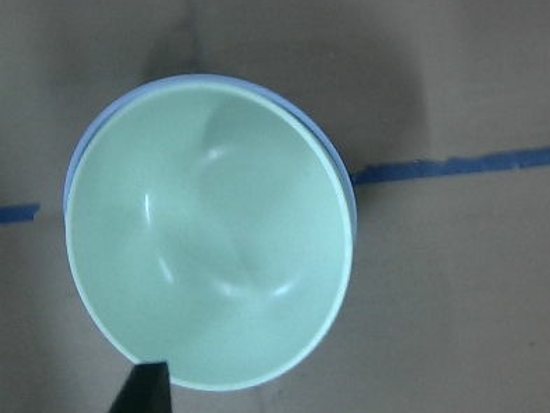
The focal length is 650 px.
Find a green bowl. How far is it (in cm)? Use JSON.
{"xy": [212, 210], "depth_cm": 34.1}
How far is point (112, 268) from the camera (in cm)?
31.8
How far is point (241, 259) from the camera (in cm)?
34.2
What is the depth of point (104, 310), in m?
0.307
